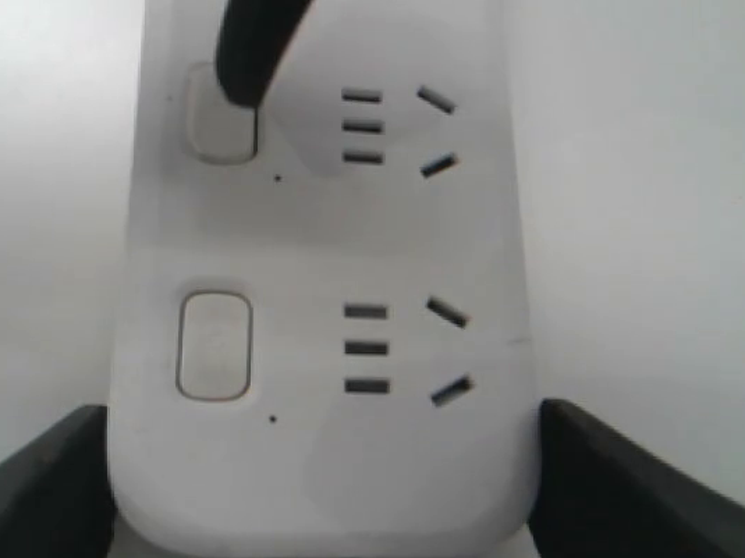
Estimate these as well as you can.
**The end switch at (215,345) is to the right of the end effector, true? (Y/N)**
N

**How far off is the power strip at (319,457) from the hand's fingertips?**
about 1.7 centimeters

